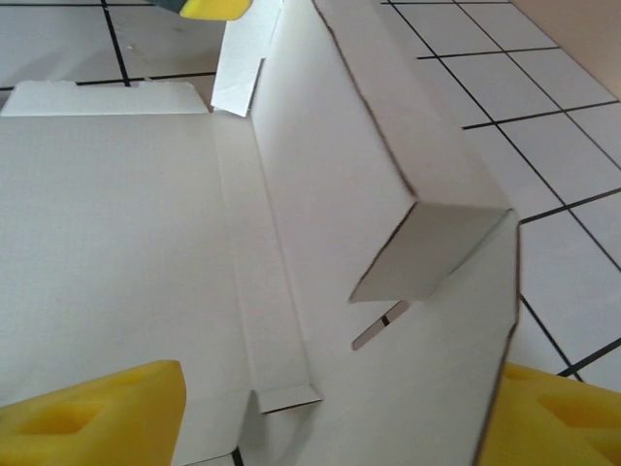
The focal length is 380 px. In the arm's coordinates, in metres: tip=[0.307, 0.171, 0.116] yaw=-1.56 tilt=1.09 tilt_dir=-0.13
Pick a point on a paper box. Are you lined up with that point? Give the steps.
Paper box: at (234, 247)
Spot straight below the gripper: (259, 437)
Offset right in the image ≈ -0.023 m
Offset up in the image ≈ 0.095 m
Image right, in the arm's axes = (cos(yaw), sin(yaw)) = (cos(-1.56), sin(-1.56)) = (0.011, -1.000)
Image up, in the arm's axes = (-sin(yaw), cos(yaw)) = (1.000, 0.011)
Move = offset right · image right + offset up · image up = -0.023 · (0.011, -1.000) + 0.095 · (1.000, 0.011) = (0.095, 0.024) m
Target = tip + move = (0.307, 0.171) + (0.095, 0.024) = (0.402, 0.195) m
Distance to move = √(0.095² + 0.024²) = 0.098 m
Lined up (within 0.02 m)? 0.098 ≥ 0.02, so no
